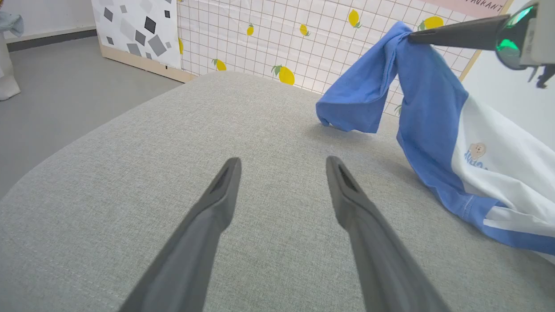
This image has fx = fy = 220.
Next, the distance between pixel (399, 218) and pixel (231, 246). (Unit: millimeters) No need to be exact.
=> 192 mm
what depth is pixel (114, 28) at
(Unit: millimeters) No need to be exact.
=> 1113 mm
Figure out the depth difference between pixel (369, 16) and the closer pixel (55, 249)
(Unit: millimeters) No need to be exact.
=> 619 mm
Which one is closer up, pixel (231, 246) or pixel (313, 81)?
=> pixel (231, 246)
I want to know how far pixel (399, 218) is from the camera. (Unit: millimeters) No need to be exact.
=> 256 mm
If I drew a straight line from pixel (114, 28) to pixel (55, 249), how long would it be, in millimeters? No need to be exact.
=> 1386 mm
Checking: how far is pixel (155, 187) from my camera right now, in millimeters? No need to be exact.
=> 237 mm
